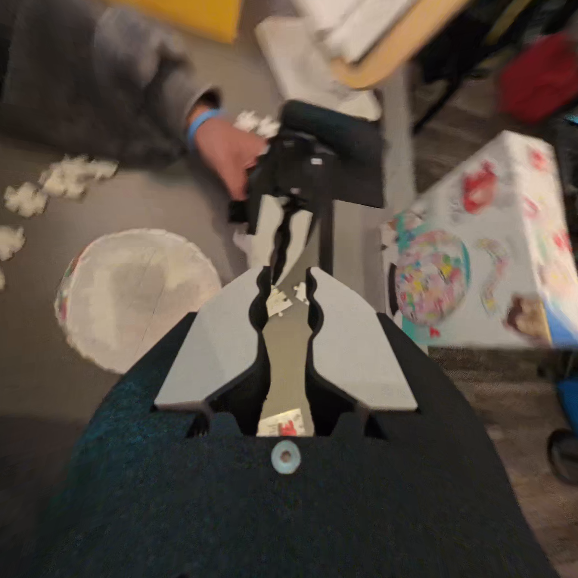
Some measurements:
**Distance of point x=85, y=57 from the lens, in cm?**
Roughly 24.7 cm.

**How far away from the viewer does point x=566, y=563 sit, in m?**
The depth is 1.070 m.

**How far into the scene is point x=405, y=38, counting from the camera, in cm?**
24.5 cm from the camera.

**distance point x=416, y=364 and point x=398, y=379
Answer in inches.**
Approximately 0.4 in.

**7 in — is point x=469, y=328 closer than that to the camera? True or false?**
False

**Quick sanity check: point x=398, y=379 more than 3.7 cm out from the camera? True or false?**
True

